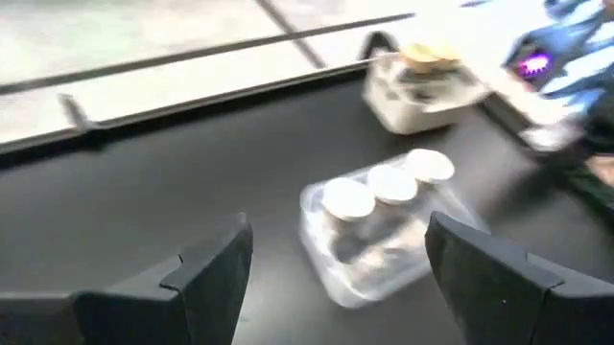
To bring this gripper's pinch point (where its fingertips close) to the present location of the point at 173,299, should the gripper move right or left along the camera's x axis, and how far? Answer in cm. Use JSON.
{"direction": "left", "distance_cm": 3.5}

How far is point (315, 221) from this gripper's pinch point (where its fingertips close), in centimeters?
26.5

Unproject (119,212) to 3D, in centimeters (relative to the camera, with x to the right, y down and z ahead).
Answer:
(-23.9, 4.6, 38.7)

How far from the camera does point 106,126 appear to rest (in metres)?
0.452

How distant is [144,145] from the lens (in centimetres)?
44.7

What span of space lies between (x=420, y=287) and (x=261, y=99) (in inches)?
15.38

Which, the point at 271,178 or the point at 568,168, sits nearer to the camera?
the point at 271,178

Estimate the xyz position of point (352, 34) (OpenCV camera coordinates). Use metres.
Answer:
(0.317, -1.045, 2.293)

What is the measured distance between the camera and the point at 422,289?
16.31 inches

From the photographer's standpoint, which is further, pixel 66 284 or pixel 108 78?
pixel 108 78

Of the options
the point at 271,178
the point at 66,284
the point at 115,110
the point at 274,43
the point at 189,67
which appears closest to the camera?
the point at 66,284

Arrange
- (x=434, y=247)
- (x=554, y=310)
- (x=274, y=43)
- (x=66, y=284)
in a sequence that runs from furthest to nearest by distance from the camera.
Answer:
(x=274, y=43) → (x=66, y=284) → (x=434, y=247) → (x=554, y=310)

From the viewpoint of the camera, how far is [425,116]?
0.565m

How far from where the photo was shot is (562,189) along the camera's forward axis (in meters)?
0.585

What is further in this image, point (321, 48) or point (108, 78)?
point (321, 48)

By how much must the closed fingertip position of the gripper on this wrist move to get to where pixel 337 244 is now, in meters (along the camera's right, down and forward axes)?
(0.027, 0.075, 0.312)

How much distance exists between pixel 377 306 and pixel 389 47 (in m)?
0.548

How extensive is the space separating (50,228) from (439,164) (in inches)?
18.66

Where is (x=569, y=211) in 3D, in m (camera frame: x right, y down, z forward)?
(0.470, 0.064, 0.556)

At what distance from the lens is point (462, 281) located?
0.083 metres

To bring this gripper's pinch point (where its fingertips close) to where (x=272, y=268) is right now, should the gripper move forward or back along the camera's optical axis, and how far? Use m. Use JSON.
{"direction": "forward", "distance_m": 0.278}

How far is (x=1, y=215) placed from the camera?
1.165 feet

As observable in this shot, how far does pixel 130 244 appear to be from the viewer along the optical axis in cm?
36.8

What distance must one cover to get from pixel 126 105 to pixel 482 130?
4.952 feet

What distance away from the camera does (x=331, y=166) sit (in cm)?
49.7

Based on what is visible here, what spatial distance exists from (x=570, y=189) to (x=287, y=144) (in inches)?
21.61

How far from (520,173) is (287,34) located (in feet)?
6.247
